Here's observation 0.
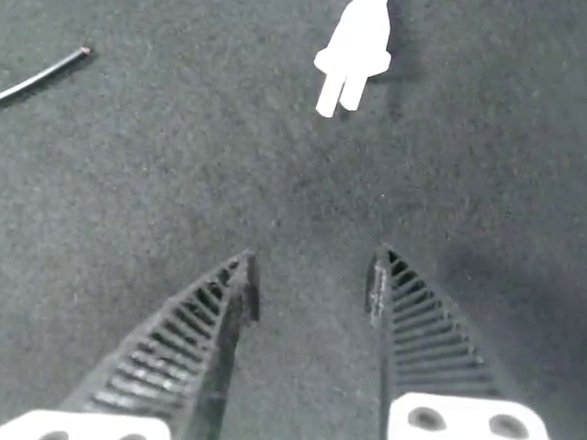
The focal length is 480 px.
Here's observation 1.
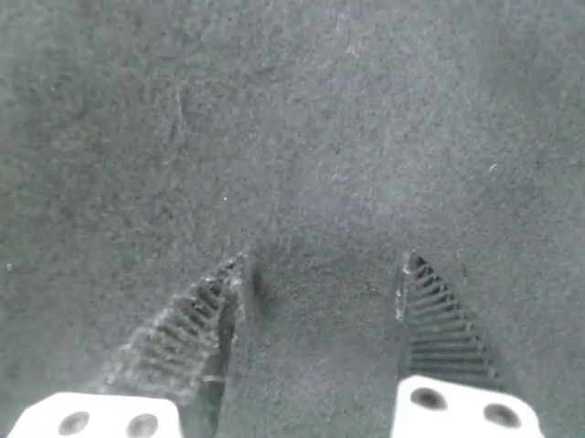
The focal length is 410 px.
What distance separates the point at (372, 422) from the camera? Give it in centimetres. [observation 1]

14.2 cm

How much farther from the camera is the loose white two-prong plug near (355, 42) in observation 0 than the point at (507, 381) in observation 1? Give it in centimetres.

5.8 cm

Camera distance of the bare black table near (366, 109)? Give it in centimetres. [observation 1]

12.6 cm

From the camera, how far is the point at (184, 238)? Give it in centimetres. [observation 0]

16.0 cm

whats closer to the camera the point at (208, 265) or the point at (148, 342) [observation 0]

The point at (148, 342)

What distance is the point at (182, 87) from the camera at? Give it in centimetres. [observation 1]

12.3 cm

